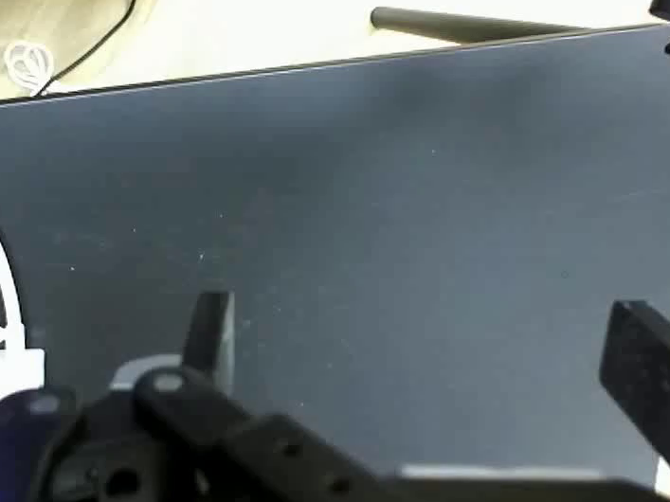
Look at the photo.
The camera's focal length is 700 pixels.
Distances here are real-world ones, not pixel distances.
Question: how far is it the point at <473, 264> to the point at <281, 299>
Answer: It's about 17.4 centimeters.

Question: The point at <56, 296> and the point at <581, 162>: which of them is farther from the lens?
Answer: the point at <581, 162>

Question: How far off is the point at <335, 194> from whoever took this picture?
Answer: Somewhere near 56.5 centimeters.

